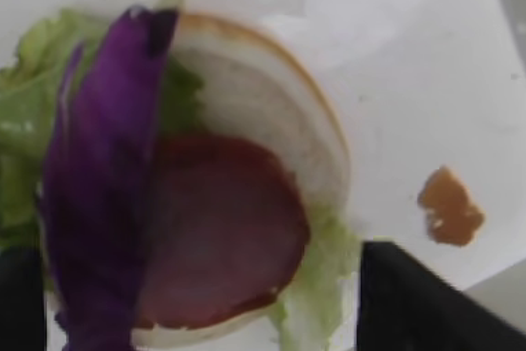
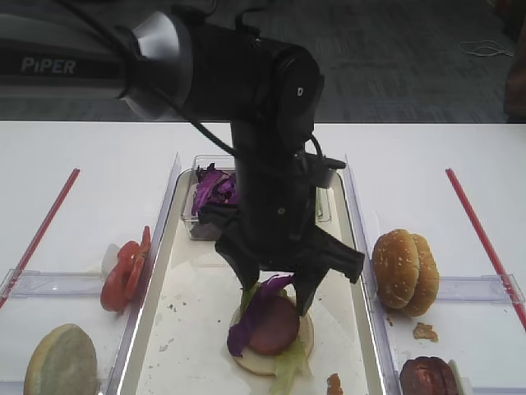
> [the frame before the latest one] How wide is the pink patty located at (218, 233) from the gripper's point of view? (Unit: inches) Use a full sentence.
The real width of the pink patty located at (218, 233) is roughly 1.5 inches.
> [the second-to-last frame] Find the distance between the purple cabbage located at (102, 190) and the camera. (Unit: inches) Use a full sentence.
The z-distance from the camera to the purple cabbage located at (102, 190) is 5.4 inches.
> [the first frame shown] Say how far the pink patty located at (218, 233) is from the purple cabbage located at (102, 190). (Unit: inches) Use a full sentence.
The straight-line distance between the pink patty located at (218, 233) and the purple cabbage located at (102, 190) is 1.2 inches.
